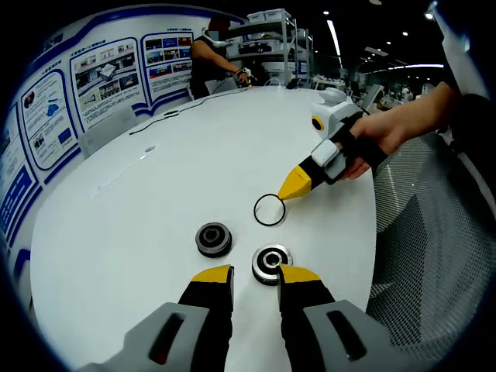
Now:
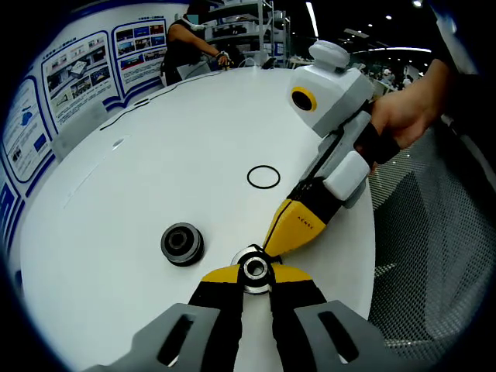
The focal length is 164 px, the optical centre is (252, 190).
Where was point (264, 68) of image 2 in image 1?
[288, 88]
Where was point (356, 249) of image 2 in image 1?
[359, 254]
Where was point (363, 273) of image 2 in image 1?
[364, 275]
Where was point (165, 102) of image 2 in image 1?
[195, 115]
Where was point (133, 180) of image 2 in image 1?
[168, 183]
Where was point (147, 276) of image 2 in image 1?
[177, 264]
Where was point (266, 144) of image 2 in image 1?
[288, 162]
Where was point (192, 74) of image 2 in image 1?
[218, 90]
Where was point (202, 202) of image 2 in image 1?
[232, 207]
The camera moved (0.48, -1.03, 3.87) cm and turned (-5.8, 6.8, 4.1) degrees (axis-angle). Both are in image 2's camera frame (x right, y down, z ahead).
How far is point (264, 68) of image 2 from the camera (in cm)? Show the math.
In image 1: (288, 88)
Lens distortion: too large to triangulate
Depth by eye ≈ 112.2 cm
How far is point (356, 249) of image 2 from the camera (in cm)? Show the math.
In image 1: (359, 254)
Lens distortion: too large to triangulate
Depth by eye ≈ 14.0 cm
